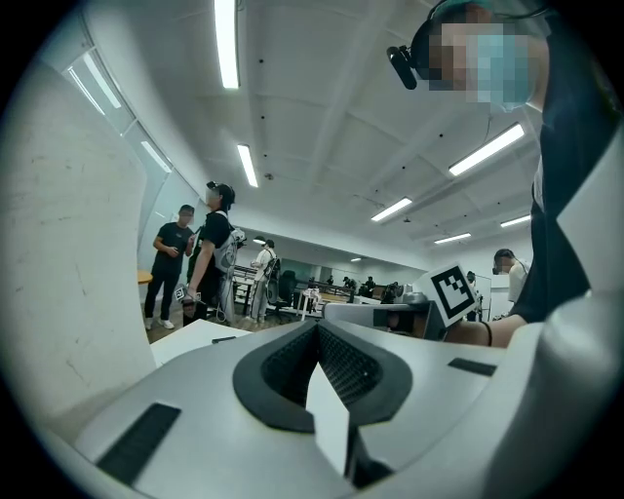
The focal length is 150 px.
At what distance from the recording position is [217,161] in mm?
3073

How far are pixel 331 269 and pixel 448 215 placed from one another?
14.438ft

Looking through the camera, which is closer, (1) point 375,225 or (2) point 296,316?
(2) point 296,316

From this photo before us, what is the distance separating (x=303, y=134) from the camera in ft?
8.46

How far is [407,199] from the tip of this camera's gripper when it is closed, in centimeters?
311.6

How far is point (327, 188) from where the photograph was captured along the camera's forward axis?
4.12 meters

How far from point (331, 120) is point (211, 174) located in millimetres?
3046

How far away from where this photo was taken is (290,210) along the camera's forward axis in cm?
462.9

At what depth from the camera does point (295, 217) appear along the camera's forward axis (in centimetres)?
463.9

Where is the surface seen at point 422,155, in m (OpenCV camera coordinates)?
(2.169, -1.850, 2.226)

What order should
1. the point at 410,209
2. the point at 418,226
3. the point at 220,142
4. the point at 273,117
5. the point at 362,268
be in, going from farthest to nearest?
the point at 362,268 → the point at 418,226 → the point at 410,209 → the point at 220,142 → the point at 273,117

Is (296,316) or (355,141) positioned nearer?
(355,141)

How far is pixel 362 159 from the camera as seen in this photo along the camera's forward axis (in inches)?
114.34

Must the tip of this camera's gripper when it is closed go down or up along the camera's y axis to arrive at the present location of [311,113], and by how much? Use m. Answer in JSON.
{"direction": "up", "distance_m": 2.471}

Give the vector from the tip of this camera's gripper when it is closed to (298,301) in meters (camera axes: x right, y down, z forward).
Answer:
(-0.394, 1.392, 3.741)

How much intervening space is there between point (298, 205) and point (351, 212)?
183.3cm

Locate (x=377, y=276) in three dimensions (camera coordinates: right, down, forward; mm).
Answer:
(2709, 1165, 5815)

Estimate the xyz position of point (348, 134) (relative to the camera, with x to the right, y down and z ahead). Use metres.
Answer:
(0.681, -2.207, 2.369)

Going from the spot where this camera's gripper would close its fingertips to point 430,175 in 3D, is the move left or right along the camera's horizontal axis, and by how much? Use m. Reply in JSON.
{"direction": "right", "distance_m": 2.628}

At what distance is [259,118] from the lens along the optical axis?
2208 millimetres

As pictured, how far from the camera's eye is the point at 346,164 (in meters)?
3.16

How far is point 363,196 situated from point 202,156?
4.24 metres

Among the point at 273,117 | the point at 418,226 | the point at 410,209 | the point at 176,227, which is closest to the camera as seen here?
the point at 176,227

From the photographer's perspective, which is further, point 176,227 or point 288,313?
point 288,313

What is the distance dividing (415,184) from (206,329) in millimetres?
4330

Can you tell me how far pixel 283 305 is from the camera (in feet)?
9.96

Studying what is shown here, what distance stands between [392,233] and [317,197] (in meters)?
3.08
